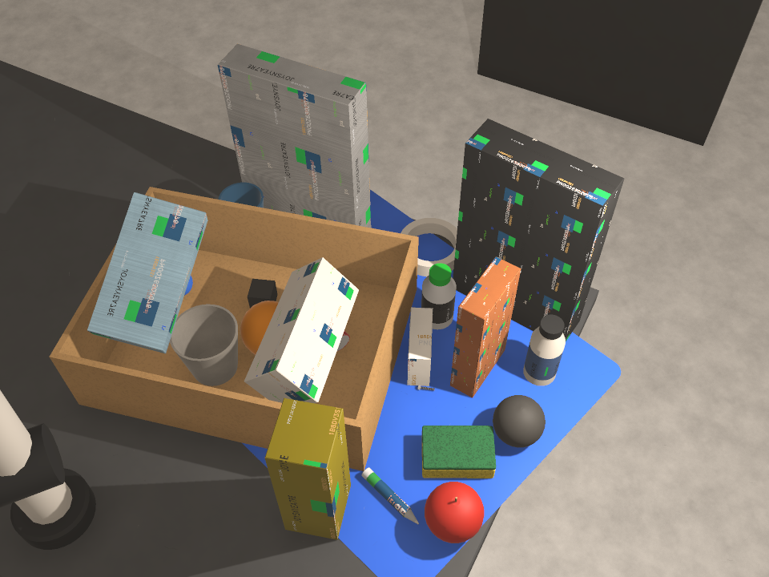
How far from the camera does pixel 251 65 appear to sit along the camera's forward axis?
42.70 inches

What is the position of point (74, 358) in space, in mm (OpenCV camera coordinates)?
(-382, 87, 1012)

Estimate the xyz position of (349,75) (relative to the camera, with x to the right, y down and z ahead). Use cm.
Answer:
(-10.8, -66.2, 255.1)

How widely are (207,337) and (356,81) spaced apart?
15.92 inches

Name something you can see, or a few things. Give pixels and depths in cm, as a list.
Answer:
- cup (206, 341): 114.2 cm
- box (420, 346): 107.7 cm

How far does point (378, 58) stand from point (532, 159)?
1739mm

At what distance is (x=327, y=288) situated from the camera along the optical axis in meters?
1.08

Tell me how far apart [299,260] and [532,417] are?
42.4 centimetres

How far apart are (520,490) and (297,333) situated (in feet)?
2.91

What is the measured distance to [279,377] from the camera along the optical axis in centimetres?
98.8

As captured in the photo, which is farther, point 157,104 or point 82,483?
point 157,104

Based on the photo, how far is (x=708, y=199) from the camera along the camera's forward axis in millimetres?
2218

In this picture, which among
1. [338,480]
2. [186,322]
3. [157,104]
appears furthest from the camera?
[157,104]

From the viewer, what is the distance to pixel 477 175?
1017 millimetres

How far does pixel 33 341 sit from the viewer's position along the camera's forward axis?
1.17m

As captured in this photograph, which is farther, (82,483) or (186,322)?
(186,322)

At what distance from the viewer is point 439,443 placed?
1034 mm

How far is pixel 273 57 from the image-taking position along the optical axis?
43.09 inches
